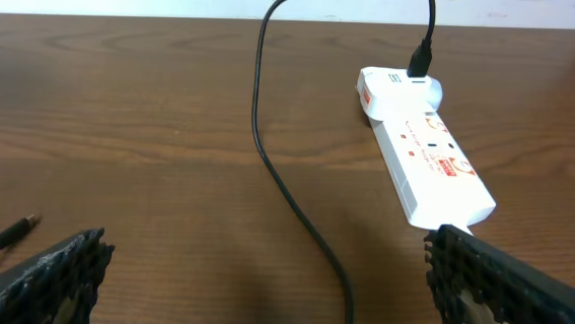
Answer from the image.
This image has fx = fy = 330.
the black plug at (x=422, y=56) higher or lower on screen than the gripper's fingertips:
Higher.
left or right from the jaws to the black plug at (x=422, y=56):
Right.
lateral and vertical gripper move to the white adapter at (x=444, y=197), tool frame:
13 cm right, then 6 cm down.
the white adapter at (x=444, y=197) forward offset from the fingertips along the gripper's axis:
13 cm.
